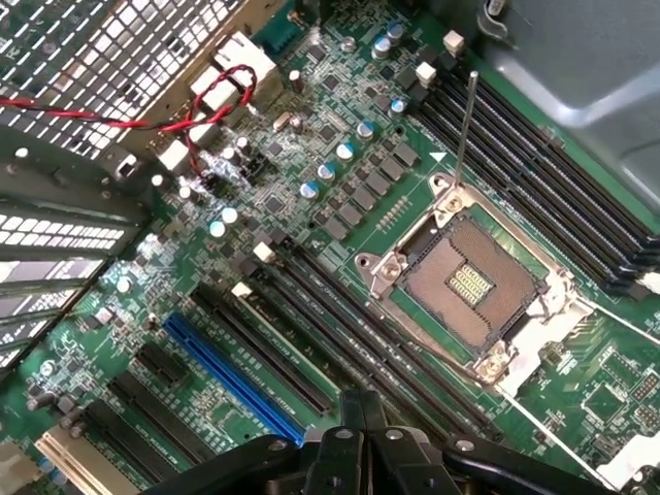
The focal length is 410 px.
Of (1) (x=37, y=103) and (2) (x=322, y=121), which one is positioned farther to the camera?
(2) (x=322, y=121)

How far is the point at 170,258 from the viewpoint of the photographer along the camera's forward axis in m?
0.21

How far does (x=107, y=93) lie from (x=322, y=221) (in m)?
0.11

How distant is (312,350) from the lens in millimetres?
203

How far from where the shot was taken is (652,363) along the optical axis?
0.20m

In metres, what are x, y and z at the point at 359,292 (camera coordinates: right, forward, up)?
(0.015, 0.208, -0.020)

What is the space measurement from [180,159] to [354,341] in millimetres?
124

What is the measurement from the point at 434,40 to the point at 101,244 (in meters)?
0.19

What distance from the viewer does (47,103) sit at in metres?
0.13

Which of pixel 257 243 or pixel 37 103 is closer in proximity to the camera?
pixel 37 103

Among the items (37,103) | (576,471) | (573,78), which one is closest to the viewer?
(37,103)

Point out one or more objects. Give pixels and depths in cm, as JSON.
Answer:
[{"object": "open CPU socket", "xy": [476, 284], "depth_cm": 20.7}]

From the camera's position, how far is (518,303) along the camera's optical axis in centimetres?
20.5

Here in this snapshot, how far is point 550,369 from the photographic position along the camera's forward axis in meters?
0.21

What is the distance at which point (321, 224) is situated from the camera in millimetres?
209

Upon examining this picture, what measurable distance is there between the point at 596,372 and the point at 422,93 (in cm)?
16.6

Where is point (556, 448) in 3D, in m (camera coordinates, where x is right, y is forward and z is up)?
(0.115, 0.204, -0.100)

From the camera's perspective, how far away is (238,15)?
0.18m
